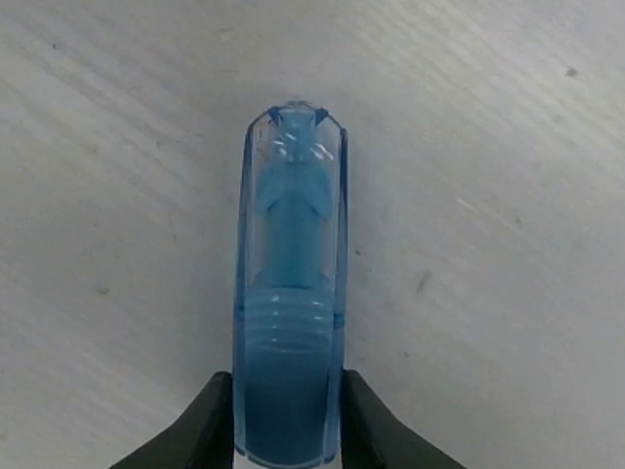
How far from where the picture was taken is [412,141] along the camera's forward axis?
14.2 centimetres

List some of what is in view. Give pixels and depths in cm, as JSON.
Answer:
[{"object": "blue stick", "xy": [289, 280], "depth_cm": 13.0}]

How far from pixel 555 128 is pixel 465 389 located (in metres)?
0.07

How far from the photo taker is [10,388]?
0.526 ft

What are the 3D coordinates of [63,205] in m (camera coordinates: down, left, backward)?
(-0.007, 0.058, -0.146)

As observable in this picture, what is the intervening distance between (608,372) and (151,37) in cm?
13.6

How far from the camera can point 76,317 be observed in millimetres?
154

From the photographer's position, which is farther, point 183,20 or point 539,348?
point 539,348

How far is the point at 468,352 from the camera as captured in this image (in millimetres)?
158

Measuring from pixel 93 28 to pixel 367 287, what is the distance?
8.3cm

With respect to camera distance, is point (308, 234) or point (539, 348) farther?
point (539, 348)

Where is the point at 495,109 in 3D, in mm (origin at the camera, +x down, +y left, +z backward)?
(-27, -39, -140)

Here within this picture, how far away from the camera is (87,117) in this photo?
14.0 cm

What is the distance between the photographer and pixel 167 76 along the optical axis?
5.40 inches

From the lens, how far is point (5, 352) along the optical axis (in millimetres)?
157

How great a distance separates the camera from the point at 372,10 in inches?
5.27

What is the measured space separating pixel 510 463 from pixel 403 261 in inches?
2.66
